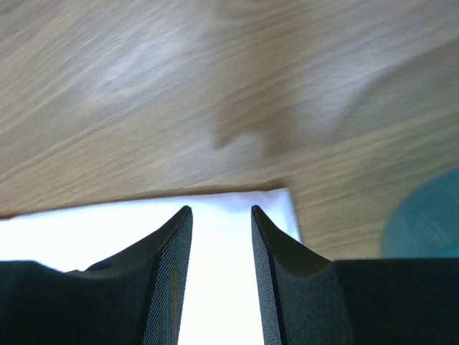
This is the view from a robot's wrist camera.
- Which direction, left or right, aligns the end effector with the white cloth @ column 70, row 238? Tell me briefly.
- Left, no doubt.
- In gripper-forward terms, how far away is the white cloth from the tips? Use cm. No need to be exact. Tell me briefly.
- Looks like 3 centimetres.
